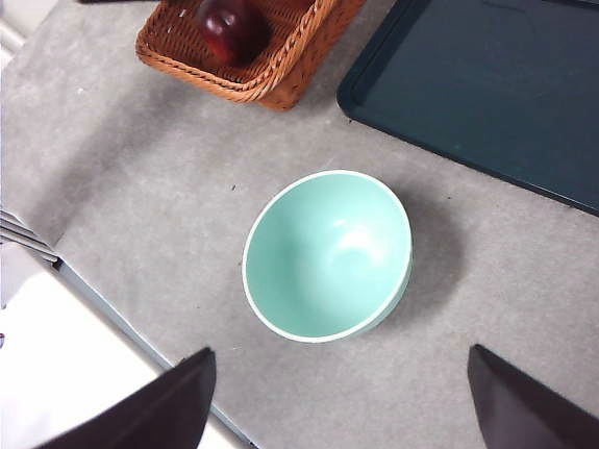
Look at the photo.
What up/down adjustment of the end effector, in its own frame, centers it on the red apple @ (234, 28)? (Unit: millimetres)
It's 104 mm up in the gripper's frame.
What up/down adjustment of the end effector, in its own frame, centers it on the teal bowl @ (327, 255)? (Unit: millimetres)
Go 65 mm down.
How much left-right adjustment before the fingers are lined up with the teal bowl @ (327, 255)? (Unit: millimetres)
Just about 11 mm left.
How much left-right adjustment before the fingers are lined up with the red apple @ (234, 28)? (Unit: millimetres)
Just about 100 mm left.
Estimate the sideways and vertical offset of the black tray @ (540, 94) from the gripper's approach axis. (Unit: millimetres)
Shift 145 mm right and 53 mm up.
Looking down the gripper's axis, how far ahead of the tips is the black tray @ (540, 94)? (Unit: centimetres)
25.9 cm ahead.
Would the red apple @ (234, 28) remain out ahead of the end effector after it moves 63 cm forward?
no
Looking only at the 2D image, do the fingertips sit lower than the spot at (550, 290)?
Yes.
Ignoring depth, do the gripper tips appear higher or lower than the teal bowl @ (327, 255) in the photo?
The gripper tips are lower in the photo.
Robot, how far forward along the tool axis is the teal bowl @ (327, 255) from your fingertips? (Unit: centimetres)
23.3 cm in the pointing direction.
